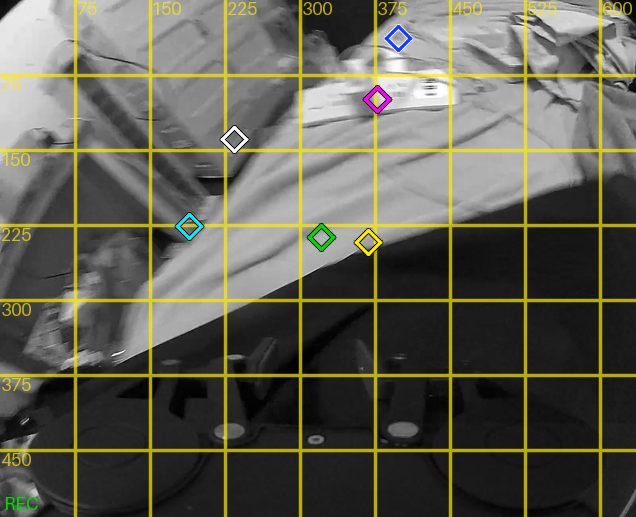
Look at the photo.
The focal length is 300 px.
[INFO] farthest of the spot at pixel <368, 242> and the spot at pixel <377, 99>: the spot at pixel <377, 99>
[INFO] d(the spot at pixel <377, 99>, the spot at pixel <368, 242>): 21.5 cm
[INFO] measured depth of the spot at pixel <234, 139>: 127.4 cm
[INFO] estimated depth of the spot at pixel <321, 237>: 28.4 cm
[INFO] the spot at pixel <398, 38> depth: 46.9 cm
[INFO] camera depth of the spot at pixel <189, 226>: 110.9 cm
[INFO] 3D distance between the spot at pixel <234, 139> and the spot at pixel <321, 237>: 122.9 cm
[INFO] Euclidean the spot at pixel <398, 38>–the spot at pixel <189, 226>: 99.0 cm
